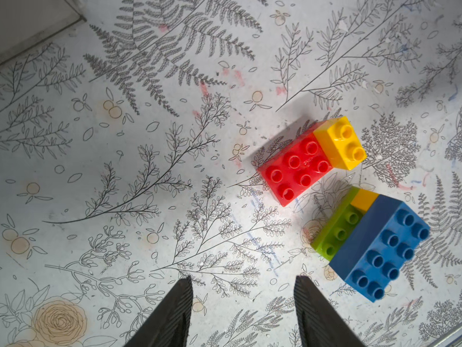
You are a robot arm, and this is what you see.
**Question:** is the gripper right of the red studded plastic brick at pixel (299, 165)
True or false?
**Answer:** False

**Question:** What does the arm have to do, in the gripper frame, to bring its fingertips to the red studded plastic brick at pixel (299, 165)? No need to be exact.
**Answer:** 43 millimeters to the right, 29 millimeters up and 67 millimeters forward

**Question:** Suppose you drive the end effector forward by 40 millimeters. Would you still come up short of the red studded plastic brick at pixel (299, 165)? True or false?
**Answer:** True

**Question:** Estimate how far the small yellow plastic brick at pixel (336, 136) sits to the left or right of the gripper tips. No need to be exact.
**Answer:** 63 millimeters to the right

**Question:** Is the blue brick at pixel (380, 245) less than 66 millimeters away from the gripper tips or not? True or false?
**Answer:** False

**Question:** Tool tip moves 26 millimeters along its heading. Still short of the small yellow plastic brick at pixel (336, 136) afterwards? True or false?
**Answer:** True

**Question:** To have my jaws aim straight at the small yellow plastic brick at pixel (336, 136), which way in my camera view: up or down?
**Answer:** Up

